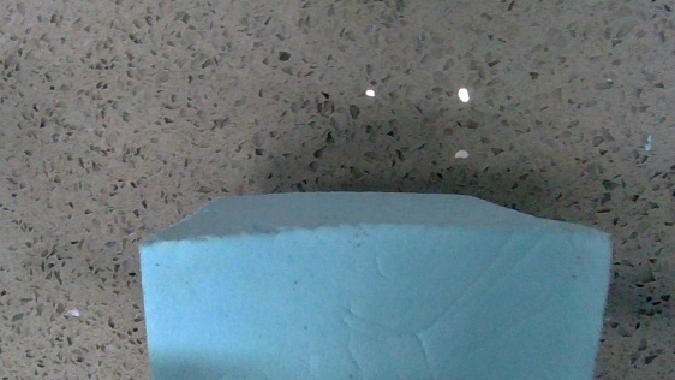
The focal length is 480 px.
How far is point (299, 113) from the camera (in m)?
0.12
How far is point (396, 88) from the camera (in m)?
0.12
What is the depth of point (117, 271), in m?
0.14
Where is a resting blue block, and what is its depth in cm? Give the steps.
Pixel: (366, 355)
Opposite edges: (150, 355), (595, 355)
Apparent span = 595 - 150 = 445 px
Physical span ≈ 5.6 cm
Distance from the camera = focal length · physical span / apparent span = 480 · 5.6 / 445 = 6.0 cm
